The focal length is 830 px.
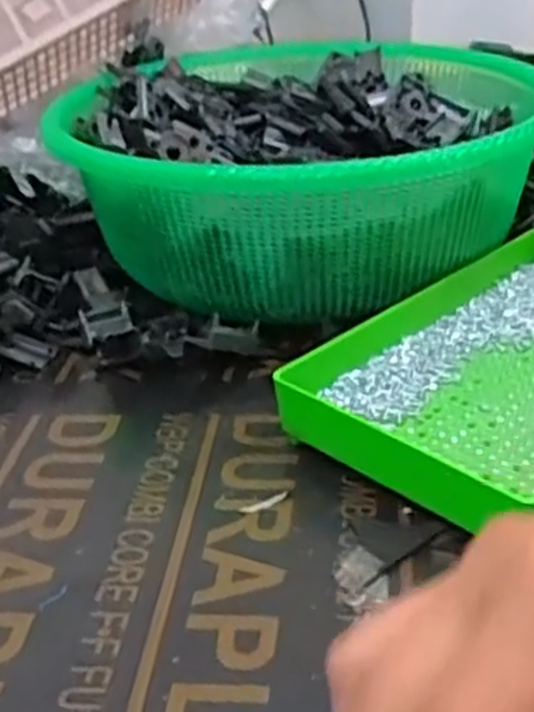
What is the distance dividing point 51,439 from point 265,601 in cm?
16.8

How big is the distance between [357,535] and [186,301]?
0.21m

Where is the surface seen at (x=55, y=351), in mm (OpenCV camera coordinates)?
(-127, -2, 514)

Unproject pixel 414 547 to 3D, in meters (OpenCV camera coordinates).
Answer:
(0.063, 0.081, 0.344)

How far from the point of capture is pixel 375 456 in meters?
0.37

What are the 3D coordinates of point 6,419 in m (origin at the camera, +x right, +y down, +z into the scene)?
(-0.141, 0.035, 0.462)

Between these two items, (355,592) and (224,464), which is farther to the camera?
(224,464)

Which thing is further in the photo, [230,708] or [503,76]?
[503,76]

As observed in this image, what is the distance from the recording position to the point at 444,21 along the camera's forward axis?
4.603 ft

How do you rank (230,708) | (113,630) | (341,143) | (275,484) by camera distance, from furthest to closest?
(341,143) → (275,484) → (113,630) → (230,708)

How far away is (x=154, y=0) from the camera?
26.91 inches

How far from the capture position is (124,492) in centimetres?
39.8

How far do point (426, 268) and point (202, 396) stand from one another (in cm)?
15.2

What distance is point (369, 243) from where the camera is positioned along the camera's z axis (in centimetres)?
45.4

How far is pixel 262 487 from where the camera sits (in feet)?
1.29

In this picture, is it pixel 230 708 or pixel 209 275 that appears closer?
pixel 230 708

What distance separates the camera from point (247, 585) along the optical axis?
0.34 meters

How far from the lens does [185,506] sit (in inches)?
15.18

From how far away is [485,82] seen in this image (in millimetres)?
631

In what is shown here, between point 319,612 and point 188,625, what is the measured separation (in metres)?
0.05

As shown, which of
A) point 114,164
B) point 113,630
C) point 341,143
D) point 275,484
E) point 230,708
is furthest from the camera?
point 341,143

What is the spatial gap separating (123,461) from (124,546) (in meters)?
0.07

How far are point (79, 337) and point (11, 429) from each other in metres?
0.09
